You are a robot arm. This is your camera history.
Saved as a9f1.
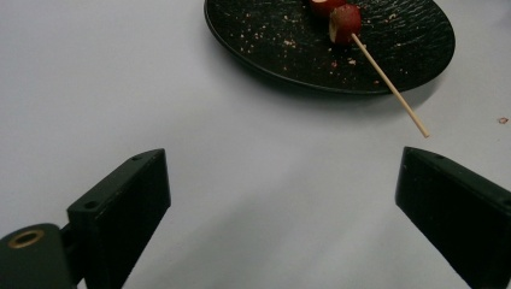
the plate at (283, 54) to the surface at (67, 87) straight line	15.9 centimetres
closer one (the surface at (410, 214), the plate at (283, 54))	the surface at (410, 214)
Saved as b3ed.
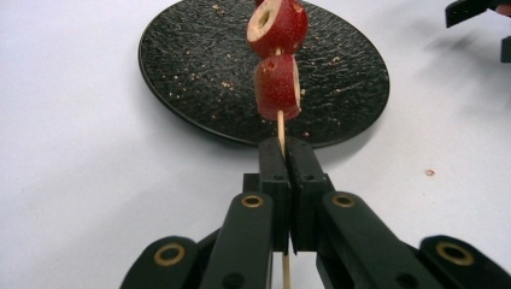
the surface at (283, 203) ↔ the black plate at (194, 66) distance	16.8 centimetres
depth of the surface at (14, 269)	12.6 centimetres
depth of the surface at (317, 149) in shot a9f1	16.8 centimetres
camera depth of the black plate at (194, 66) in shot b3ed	21.3 centimetres
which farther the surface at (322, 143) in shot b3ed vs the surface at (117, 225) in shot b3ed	the surface at (322, 143) in shot b3ed
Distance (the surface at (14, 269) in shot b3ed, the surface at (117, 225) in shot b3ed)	4.6 centimetres
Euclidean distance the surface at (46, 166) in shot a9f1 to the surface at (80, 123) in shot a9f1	3.3 centimetres
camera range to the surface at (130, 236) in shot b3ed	14.2 centimetres
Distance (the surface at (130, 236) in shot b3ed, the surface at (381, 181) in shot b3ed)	16.5 centimetres
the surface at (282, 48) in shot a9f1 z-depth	20.5 centimetres
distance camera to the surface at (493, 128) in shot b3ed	23.5 centimetres
